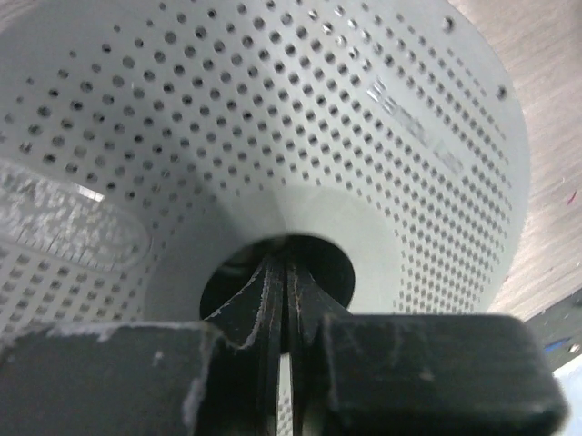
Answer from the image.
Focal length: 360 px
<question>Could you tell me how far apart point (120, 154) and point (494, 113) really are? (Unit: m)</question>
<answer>Somewhere around 0.106 meters.</answer>
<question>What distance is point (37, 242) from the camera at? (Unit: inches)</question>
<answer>Close to 3.4 inches.</answer>
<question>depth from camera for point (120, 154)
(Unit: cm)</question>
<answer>The depth is 8.3 centimeters.</answer>
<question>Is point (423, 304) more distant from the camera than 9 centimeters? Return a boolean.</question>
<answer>true</answer>
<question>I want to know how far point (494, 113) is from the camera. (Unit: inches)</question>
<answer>I'd say 4.2 inches.</answer>
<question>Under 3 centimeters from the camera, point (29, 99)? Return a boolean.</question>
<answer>false</answer>
